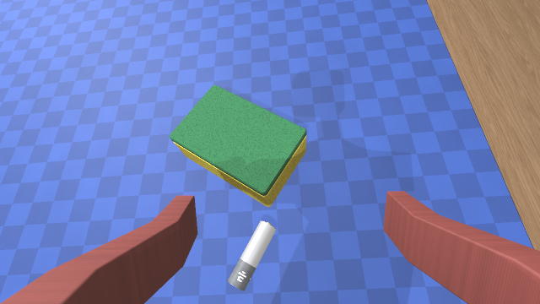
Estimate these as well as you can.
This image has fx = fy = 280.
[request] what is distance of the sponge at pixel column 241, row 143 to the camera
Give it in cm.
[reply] roughly 22.2 centimeters
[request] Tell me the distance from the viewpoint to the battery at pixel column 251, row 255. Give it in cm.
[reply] roughly 20.7 centimeters
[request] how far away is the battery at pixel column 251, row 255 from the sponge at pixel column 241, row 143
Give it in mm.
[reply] roughly 85 millimeters
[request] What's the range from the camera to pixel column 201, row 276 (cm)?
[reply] roughly 21.8 centimeters
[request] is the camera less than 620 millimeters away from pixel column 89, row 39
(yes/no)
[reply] yes
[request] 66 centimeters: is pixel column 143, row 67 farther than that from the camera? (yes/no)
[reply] no
